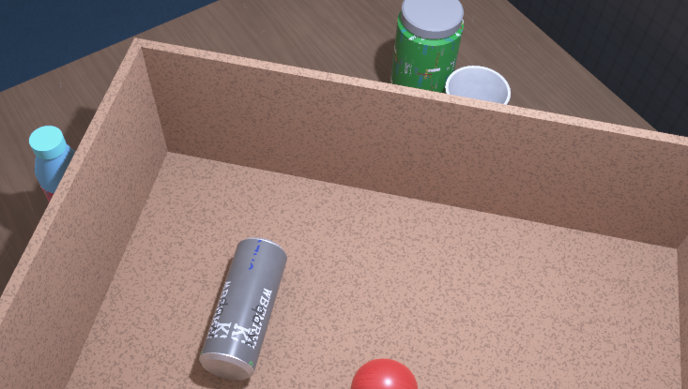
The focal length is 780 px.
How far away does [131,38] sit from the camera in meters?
1.005

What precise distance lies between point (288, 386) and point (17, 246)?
1.083 ft

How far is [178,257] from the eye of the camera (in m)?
0.822

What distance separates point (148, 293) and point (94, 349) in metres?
0.075

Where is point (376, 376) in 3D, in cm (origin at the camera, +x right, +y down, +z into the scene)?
(2.9, 16.2, 69.0)

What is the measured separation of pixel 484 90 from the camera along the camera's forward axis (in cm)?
90.8

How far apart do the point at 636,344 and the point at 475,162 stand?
24.5 cm

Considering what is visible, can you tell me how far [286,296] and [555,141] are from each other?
30.9cm

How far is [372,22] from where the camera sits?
103.6 cm

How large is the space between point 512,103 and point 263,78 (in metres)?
0.351

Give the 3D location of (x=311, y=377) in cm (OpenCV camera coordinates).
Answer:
(-3.2, 17.7, 75.1)

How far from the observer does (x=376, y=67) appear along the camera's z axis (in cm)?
99.1

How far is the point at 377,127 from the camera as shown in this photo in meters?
0.787

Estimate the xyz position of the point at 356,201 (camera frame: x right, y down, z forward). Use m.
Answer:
(0.014, 0.007, 0.870)

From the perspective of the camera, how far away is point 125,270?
81.1 centimetres

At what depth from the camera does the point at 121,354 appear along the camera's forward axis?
0.759 m

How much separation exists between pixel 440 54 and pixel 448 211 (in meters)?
0.172

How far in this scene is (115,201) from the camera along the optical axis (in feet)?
2.541
